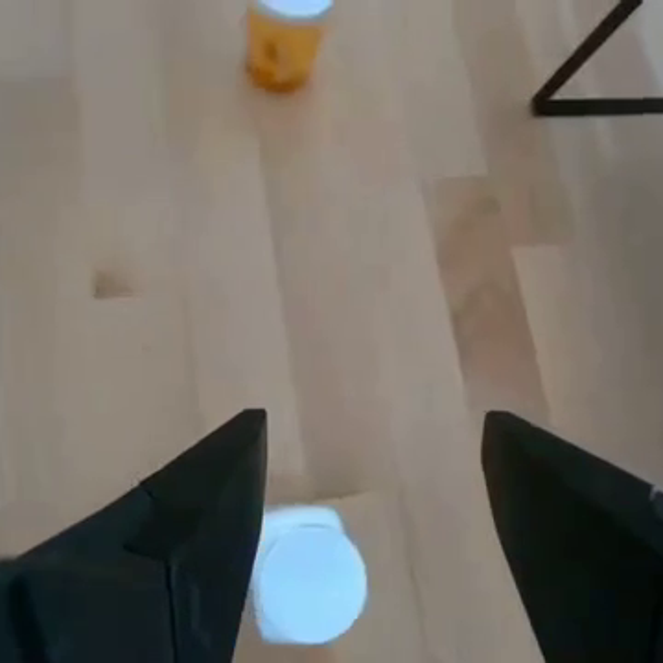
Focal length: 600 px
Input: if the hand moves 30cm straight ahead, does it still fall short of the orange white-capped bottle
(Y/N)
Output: N
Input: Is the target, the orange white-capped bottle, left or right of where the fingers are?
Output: left
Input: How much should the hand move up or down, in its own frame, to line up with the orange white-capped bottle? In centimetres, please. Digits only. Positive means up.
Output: 9.2
